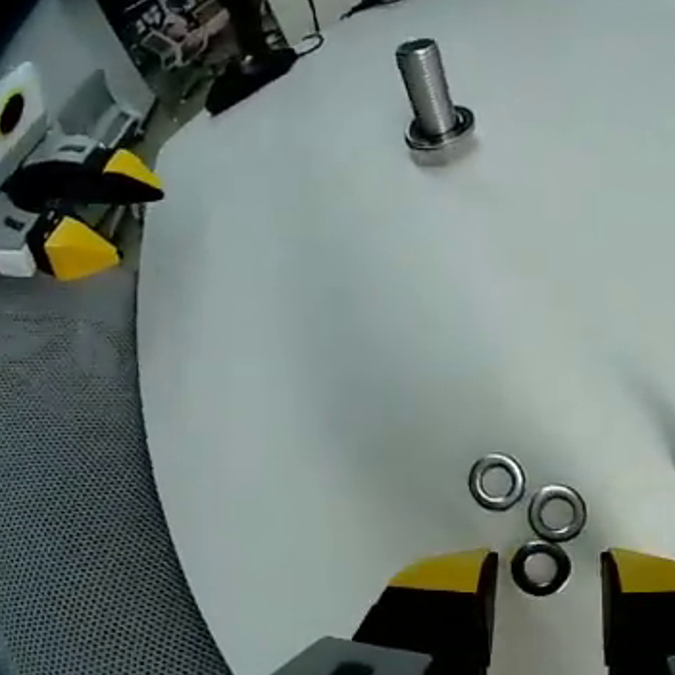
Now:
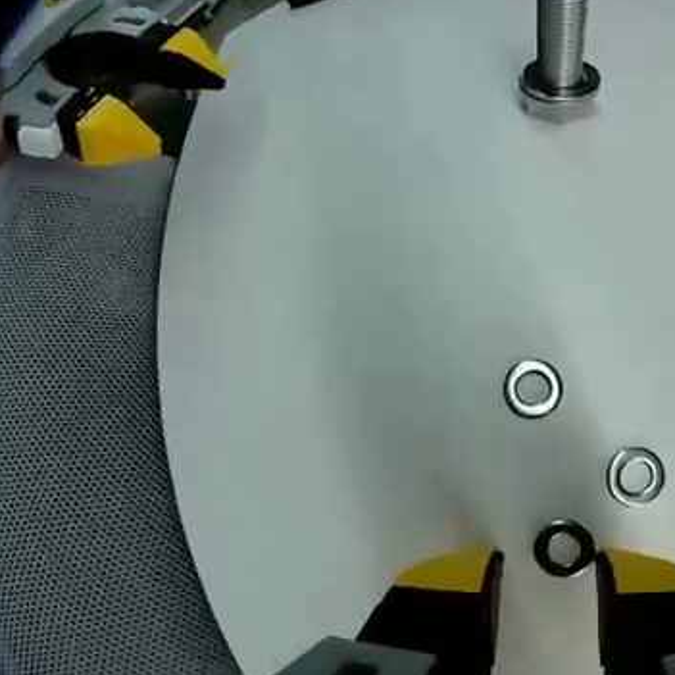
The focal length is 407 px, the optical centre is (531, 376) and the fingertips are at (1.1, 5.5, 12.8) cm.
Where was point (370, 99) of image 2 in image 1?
[288, 183]
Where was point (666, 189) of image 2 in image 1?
[553, 196]
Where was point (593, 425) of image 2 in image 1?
[532, 425]
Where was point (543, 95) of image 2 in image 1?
[428, 144]
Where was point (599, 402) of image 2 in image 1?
[532, 401]
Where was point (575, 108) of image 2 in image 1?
[458, 147]
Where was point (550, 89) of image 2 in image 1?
[433, 137]
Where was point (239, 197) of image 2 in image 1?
[197, 293]
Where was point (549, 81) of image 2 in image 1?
[429, 131]
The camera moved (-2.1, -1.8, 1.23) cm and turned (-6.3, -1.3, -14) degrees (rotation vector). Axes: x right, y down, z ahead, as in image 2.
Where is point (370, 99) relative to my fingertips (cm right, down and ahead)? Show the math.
Match in image 1: (288, 183)
Lens distortion: too large to triangulate
Depth by eye ~ 17.1 cm
Right of the camera ~ -8.8 cm
Down from the camera ~ -15.2 cm
Offset = (right, down, depth) - fingertips = (-8.8, -15.2, 17.1) - (1.1, 5.5, 12.8) = (-9.9, -20.7, 4.3) cm
Would the fingertips close on that exact spot? no
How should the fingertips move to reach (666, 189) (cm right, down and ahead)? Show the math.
Match in image 1: (553, 196)
Lens distortion: too large to triangulate
Depth by eye ~ 15.2 cm
Right of the camera ~ 5.7 cm
Down from the camera ~ -7.9 cm
Offset = (right, down, depth) - fingertips = (5.7, -7.9, 15.2) - (1.1, 5.5, 12.8) = (4.6, -13.4, 2.4) cm
Would the fingertips close on that exact spot? no
